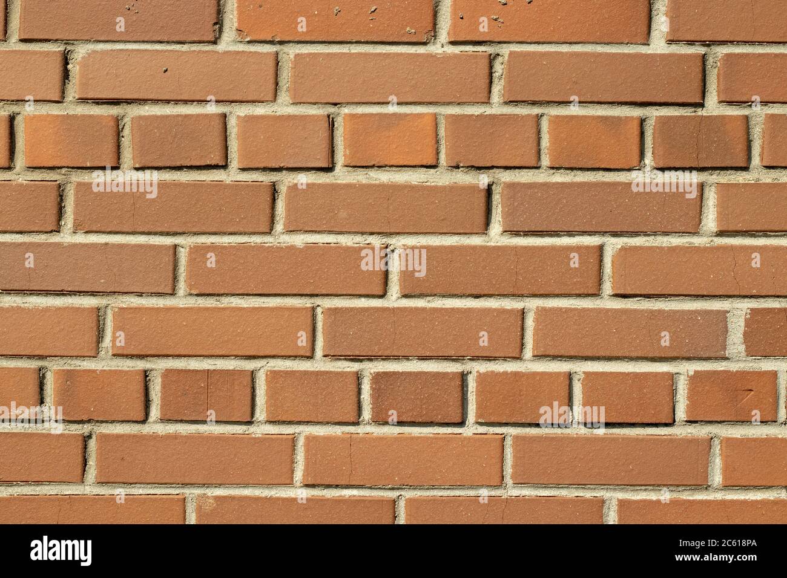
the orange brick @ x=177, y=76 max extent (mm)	247
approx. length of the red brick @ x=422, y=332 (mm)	249
